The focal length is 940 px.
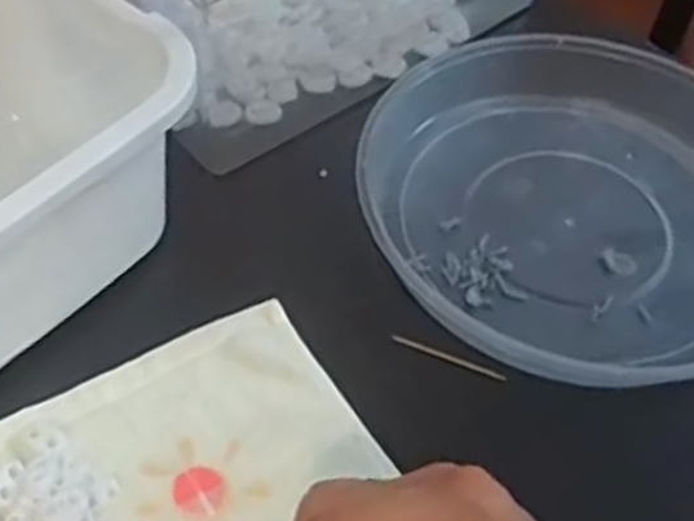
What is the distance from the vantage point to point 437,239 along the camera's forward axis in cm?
53.2

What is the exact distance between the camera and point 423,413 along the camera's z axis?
0.918m

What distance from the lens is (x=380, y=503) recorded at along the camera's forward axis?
32.5 cm

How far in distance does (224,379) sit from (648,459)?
0.502 m

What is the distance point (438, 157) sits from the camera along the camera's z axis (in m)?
0.568

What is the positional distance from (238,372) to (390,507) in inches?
6.31

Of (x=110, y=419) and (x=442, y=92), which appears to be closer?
(x=110, y=419)

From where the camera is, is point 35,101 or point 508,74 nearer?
point 35,101

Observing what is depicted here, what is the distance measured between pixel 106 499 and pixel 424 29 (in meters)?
0.374

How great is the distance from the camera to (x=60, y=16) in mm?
484

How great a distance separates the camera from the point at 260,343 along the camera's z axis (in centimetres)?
47.6

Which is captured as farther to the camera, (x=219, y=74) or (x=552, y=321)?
(x=219, y=74)

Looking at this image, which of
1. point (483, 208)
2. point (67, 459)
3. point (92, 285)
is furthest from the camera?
point (483, 208)

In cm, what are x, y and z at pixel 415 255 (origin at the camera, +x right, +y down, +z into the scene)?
(3.6, -0.3, 52.1)

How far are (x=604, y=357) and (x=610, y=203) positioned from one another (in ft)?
0.349

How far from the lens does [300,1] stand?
2.049 feet

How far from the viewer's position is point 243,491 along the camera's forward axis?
427mm

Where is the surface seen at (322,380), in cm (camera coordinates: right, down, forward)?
(-1.3, 5.9, 46.8)

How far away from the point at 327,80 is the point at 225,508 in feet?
0.948

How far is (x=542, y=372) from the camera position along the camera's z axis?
0.478 metres

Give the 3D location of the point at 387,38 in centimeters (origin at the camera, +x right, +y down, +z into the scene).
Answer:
(2.5, -14.5, 62.0)

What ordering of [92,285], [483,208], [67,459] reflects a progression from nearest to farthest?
1. [67,459]
2. [92,285]
3. [483,208]

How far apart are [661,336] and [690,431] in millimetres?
345
